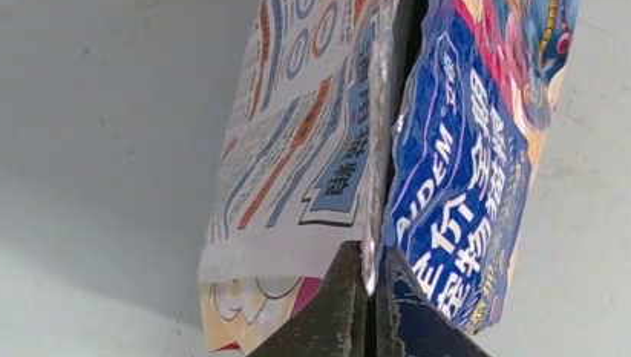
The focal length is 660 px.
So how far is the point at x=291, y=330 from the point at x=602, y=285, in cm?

37.9 cm

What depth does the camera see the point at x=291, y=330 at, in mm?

95 mm

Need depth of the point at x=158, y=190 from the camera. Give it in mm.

464 mm

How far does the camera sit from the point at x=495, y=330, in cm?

41.7 cm

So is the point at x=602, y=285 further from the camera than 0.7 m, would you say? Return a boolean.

false

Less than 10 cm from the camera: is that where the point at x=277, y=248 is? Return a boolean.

false

